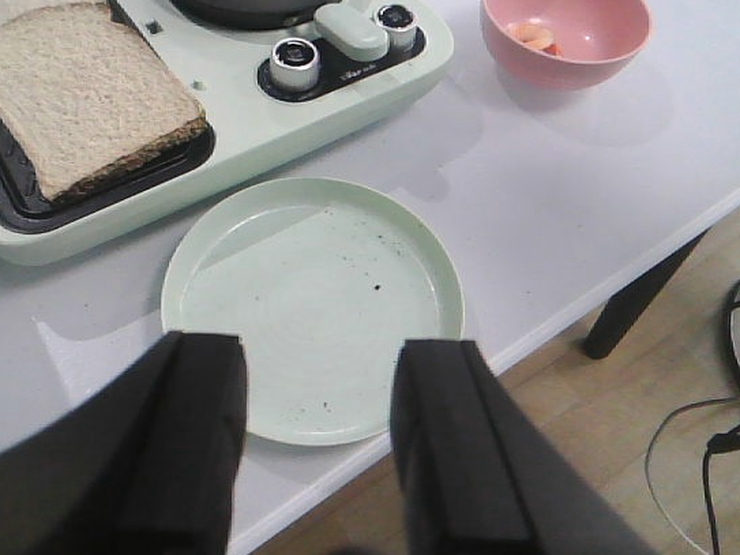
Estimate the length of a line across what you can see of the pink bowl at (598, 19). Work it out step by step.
True span ≈ 13.6 cm
Edges: (481, 23), (650, 23)
Apparent span = 650 - 481 = 169 px
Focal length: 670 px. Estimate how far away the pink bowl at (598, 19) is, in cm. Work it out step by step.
Depth = focal length · true span / apparent span = 670 · 13.6 / 169 = 53.9 cm
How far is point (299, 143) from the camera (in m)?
0.451
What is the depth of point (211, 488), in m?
0.079
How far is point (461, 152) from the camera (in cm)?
51.6
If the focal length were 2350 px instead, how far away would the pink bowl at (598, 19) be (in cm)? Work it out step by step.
Depth = focal length · true span / apparent span = 2350 · 13.6 / 169 = 189.1 cm
